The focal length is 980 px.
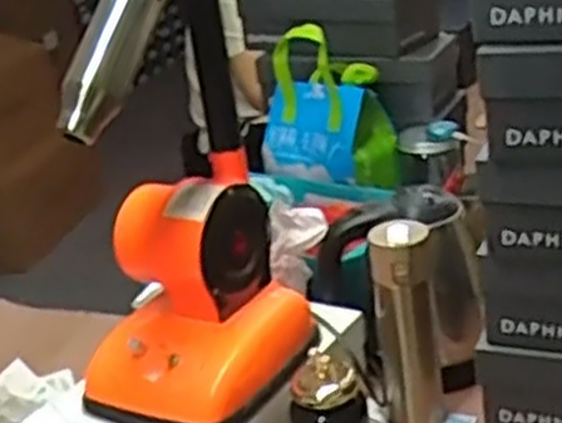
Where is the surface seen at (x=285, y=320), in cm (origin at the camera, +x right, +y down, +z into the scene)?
(0.5, 11.6, 105.4)

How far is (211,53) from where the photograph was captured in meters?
0.993

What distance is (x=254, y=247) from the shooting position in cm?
103.9

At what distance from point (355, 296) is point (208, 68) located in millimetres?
362

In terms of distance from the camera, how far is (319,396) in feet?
3.097

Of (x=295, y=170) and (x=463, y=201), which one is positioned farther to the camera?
(x=295, y=170)

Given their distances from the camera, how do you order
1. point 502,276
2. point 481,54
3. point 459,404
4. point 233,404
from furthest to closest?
1. point 459,404
2. point 233,404
3. point 502,276
4. point 481,54

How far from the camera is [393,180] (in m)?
1.421

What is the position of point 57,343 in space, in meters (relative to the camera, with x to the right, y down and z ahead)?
(-0.314, 0.185, 1.405)

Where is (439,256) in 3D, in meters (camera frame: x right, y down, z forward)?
(0.190, 0.054, 1.169)

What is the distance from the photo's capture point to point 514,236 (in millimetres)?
816

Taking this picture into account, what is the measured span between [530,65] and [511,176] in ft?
0.306

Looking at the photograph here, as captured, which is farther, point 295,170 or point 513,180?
point 295,170

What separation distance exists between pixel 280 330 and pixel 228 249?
114mm

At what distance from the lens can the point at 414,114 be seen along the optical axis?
1.479 meters

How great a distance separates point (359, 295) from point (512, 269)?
38.7 centimetres

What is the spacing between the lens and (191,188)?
0.990m

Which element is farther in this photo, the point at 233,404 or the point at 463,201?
the point at 463,201

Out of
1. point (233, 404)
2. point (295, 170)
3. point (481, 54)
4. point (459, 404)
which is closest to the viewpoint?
point (481, 54)

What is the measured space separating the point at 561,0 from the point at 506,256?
0.228 meters

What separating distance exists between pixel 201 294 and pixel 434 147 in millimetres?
580

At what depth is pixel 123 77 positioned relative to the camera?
2.762 feet

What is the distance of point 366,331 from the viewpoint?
3.761 ft
